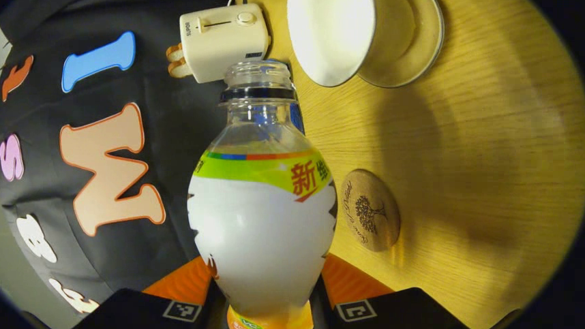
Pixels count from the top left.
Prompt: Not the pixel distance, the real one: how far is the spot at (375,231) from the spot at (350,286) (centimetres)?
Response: 16.3 cm.

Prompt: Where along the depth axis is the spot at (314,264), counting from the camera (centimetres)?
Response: 8.3 cm.

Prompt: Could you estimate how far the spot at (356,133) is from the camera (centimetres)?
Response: 23.3 cm.

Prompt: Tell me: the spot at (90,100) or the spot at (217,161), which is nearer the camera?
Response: The spot at (217,161).

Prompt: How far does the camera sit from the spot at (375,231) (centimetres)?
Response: 23.3 cm.

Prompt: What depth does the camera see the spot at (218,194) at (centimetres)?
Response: 7.3 cm.

